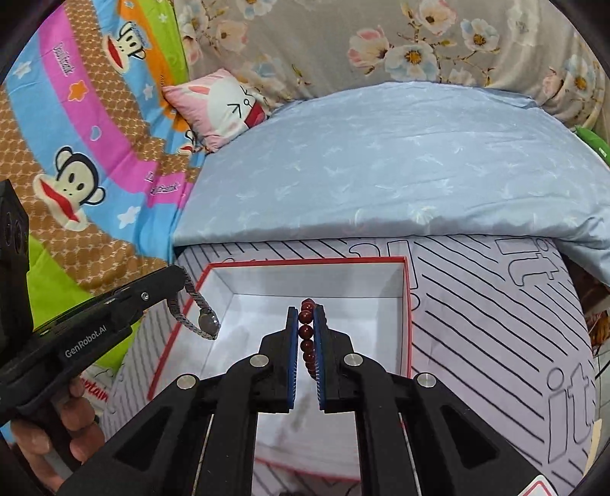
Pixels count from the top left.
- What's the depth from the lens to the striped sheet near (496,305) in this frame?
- about 18.8cm
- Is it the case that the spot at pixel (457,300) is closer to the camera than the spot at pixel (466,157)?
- yes
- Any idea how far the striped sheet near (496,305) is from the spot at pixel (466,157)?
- about 28.4cm
